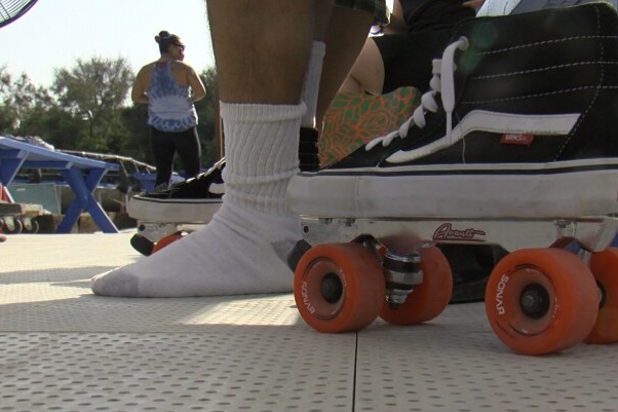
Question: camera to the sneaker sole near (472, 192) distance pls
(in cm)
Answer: 82.1cm

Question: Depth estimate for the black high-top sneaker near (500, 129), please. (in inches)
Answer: 32.3in

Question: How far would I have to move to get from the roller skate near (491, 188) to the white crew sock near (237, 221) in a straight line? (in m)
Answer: 0.316m

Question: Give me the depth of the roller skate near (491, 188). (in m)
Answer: 0.814m

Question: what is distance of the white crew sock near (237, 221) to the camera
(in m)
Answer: 1.051m

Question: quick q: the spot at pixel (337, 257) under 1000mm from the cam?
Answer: yes

